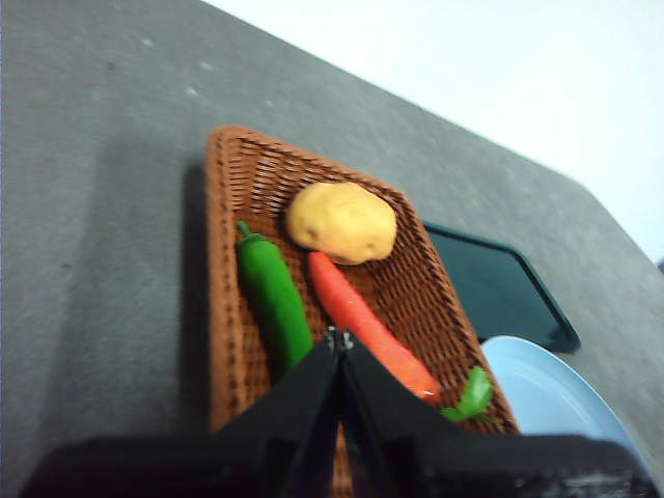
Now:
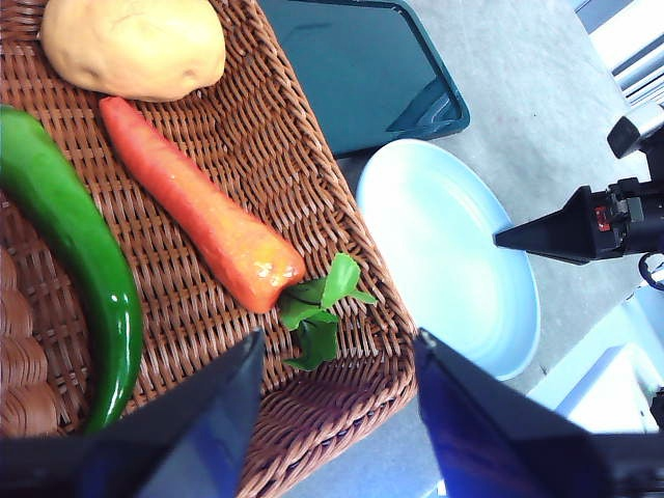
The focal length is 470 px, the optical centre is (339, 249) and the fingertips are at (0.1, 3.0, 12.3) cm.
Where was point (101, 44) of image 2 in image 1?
[325, 216]
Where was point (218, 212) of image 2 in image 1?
[378, 332]
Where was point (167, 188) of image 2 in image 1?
[344, 310]
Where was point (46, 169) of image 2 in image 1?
[280, 274]
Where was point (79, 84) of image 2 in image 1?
[299, 242]
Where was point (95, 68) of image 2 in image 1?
[316, 231]
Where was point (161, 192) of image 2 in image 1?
[338, 313]
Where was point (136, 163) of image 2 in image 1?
[326, 291]
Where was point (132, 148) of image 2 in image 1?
[326, 281]
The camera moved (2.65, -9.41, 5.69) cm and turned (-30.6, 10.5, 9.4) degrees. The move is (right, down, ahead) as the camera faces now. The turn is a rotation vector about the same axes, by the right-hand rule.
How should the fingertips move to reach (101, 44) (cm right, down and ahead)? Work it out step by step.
In image 1: (325, 216)
Lens distortion: small
Corrected for the turn = (325, 216) rotated by (30.6, -10.5, -9.4) degrees = (192, -68)
Shift in y = -68 - 44 = -112 px
Pixels from centre = -68 - 249 = -317 px
Depth = (focal length * move down - pixels from centre * move ahead) / shift = (470 * (-9.41) - (-317) * 5.69) / (-112) = (-4422.7 - (-1803.73)) / (-112) = -2618.97 / (-112) = 23.4 cm
Right of the camera = (x - centre x) * depth / focal length = (101 - 339) * 23.4 / 470 = -11.8 cm
Down from the camera = (y - centre y) * depth / focal length = (44 - 249) * 23.4 / 470 = -10.2 cm
Offset = (right, down, depth) - fingertips = (-11.8, -10.2, 23.4) - (0.1, 3.0, 12.3) = (-11.9, -13.2, 11.1) cm
Between the fingers? no
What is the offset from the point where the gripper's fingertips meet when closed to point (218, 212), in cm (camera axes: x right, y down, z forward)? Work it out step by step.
In image 1: (378, 332)
Lens distortion: small
Corrected for the turn = (378, 332) rotated by (30.6, -10.5, -9.4) degrees = (281, 72)
Shift in y = 72 - 212 = -140 px
Pixels from centre = 72 - 249 = -177 px
Depth = (focal length * move down - pixels from centre * move ahead) / shift = (470 * (-9.41) - (-177) * 5.69) / (-140) = (-4422.7 - (-1007.13)) / (-140) = -3415.57 / (-140) = 24.4 cm
Right of the camera = (x - centre x) * depth / focal length = (218 - 339) * 24.4 / 470 = -6.3 cm
Down from the camera = (y - centre y) * depth / focal length = (212 - 249) * 24.4 / 470 = -1.9 cm
Offset = (right, down, depth) - fingertips = (-6.3, -1.9, 24.4) - (0.1, 3.0, 12.3) = (-6.4, -4.9, 12.1) cm
Between the fingers? no
